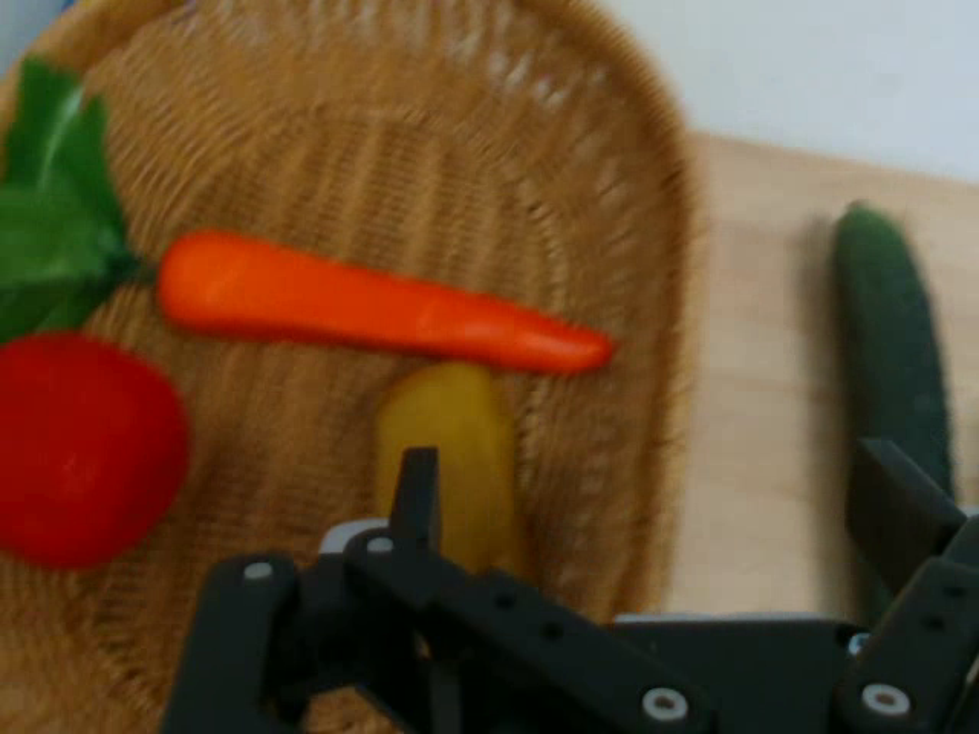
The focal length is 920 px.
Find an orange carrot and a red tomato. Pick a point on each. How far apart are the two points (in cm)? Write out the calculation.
Orange carrot: at (369, 308), depth: about 35.7 cm
Red tomato: at (83, 444), depth: about 29.6 cm
Offset in the image plane: about 9.5 cm
Depth offset = 35.7 - 29.6 = 6.1 cm
Straight-line distance = sqrt(offset in the image plane^2 + depth offset^2) = sqrt(9.5^2 + 6.1^2) = 11.3 cm
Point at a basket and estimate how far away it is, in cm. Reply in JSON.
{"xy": [461, 136], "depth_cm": 41.5}
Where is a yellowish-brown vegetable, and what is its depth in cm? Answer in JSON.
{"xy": [461, 459], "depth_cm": 31.0}
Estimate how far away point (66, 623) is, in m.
0.34
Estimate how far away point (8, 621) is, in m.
0.33
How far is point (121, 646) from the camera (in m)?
0.33
